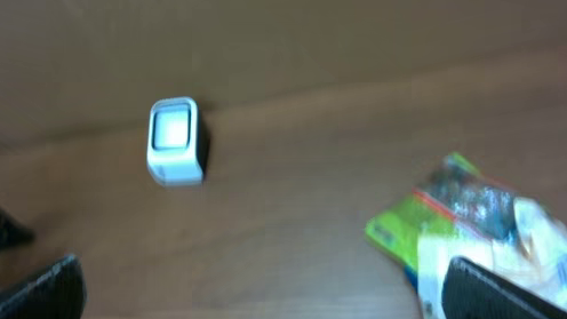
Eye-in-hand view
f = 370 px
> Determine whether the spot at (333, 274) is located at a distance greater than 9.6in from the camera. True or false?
True
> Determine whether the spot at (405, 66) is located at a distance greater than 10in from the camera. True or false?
True
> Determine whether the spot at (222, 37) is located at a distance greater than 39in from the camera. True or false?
False
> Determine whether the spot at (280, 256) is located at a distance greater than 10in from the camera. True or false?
True
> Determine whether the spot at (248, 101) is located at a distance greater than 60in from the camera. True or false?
False
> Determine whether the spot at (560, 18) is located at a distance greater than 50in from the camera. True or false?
False
